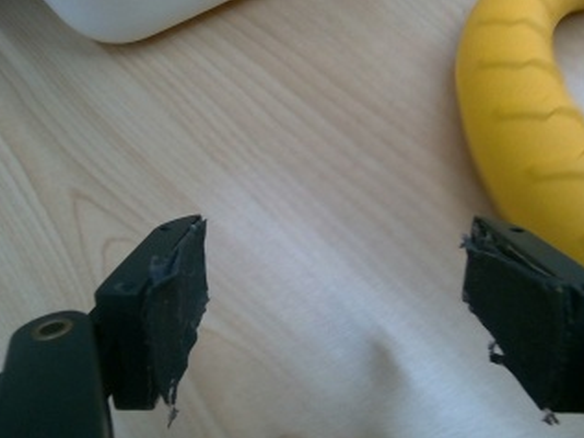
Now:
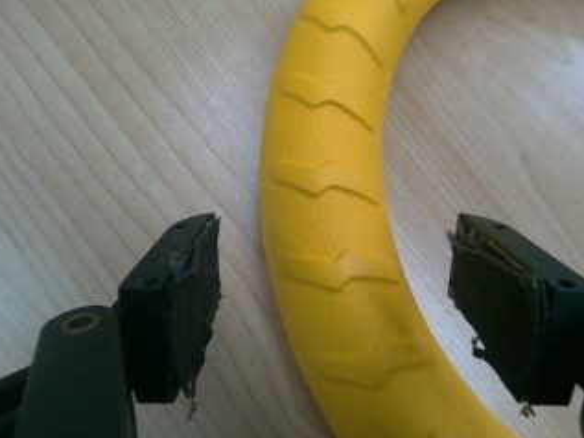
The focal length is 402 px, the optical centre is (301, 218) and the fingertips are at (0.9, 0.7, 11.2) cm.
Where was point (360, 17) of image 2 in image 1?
[532, 11]
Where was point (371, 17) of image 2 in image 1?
[538, 12]
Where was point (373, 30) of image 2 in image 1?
[541, 21]
